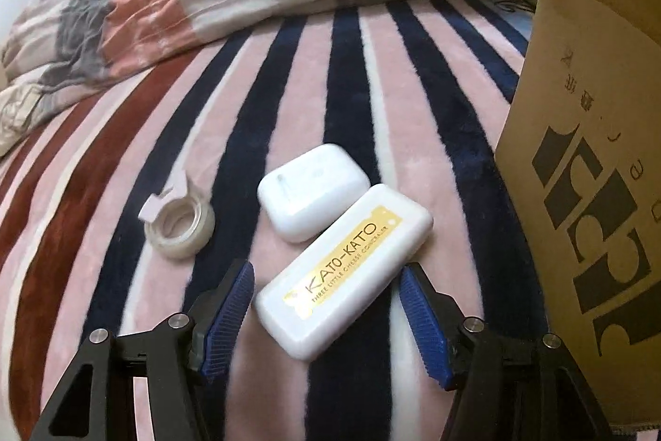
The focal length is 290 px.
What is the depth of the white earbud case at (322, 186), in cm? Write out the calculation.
Real span: about 5.0 cm
Opposite edges: (269, 217), (358, 166)
Span in pixels = sqrt((358 - 269)^2 + (217 - 166)^2) = 103 px
Distance from the camera = focal length * real span / span in pixels = 290 * 5.0 / 103 = 14.1 cm
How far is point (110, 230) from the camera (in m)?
0.15
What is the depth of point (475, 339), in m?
0.07
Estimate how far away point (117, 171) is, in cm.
18.9
